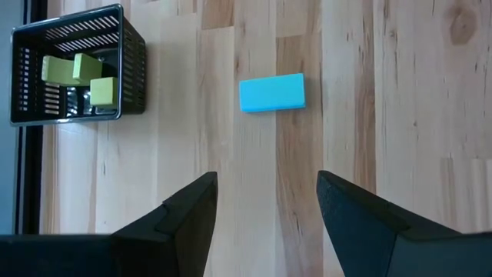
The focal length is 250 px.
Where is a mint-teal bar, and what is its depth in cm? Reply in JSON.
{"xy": [270, 92], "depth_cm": 23.0}
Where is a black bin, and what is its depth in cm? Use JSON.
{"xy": [73, 70], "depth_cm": 30.0}
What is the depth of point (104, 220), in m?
0.298
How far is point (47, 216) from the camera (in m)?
0.325
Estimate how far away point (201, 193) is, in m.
0.082
